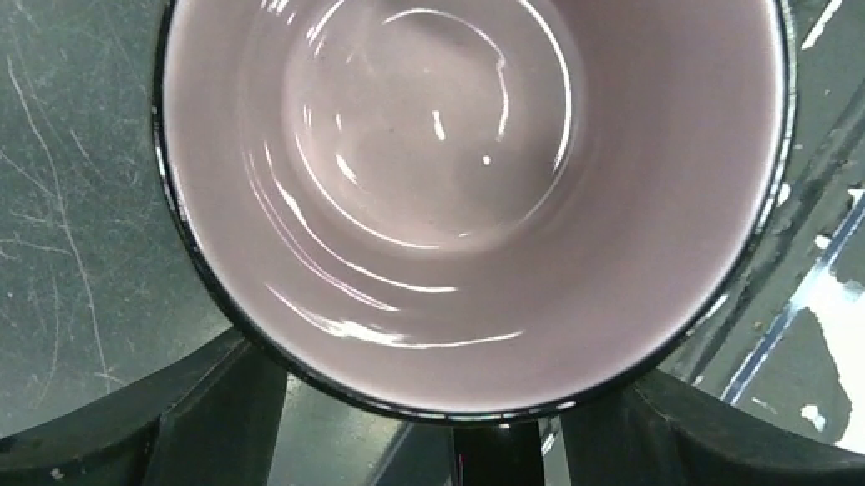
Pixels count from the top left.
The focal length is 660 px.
[request] Check the distance from my fingertips to the mauve cup near column 461, row 97.
(1) 5.5 cm
(2) 8.5 cm
[reply] (1)
